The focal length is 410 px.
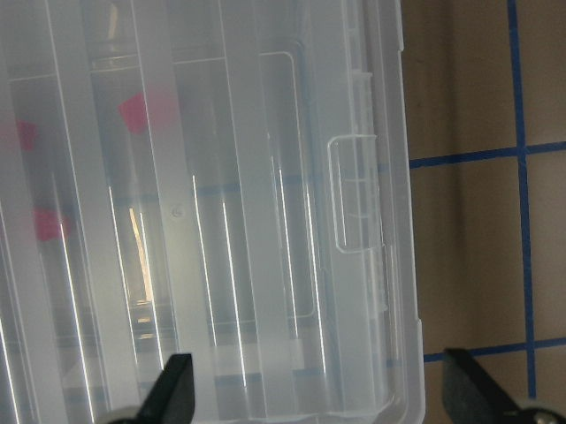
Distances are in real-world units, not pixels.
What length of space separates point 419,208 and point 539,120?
17.0 centimetres

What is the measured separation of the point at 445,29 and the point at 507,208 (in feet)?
0.724

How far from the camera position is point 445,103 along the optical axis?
0.473 meters

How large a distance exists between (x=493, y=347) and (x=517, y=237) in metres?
0.141

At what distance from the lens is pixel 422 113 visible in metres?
0.475

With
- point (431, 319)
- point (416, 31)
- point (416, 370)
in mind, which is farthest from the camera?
point (431, 319)

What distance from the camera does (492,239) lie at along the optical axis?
494 millimetres

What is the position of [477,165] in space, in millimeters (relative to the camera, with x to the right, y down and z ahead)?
(226, -55, 482)

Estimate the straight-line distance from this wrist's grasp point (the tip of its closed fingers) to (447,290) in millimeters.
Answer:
390

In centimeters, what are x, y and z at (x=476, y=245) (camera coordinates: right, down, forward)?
(23.0, 4.0, 49.4)

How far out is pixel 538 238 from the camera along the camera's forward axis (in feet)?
1.619

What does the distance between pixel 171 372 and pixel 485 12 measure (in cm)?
50.4

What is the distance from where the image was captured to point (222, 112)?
0.369 meters

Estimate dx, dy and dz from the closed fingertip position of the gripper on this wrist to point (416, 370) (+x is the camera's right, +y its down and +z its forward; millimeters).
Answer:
(91, 67, 162)

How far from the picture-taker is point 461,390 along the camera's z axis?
0.424 ft

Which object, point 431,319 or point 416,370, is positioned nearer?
point 416,370

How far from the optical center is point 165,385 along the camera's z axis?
122 mm

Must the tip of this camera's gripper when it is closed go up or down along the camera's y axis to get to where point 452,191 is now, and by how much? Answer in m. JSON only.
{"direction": "up", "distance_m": 0.082}

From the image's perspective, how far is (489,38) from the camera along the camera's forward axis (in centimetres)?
46.4

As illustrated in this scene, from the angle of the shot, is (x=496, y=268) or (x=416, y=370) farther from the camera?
(x=496, y=268)

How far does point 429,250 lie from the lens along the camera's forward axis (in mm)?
495

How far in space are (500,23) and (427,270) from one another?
0.295m

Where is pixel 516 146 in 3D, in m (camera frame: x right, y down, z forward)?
(0.270, -0.077, 0.480)

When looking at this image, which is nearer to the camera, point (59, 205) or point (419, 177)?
point (59, 205)

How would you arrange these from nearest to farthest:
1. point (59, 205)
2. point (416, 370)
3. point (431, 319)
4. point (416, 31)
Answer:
point (416, 370) → point (59, 205) → point (416, 31) → point (431, 319)

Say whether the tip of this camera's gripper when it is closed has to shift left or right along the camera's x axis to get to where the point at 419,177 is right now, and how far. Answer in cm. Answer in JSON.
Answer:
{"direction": "right", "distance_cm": 14.7}

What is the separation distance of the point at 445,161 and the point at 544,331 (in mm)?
249
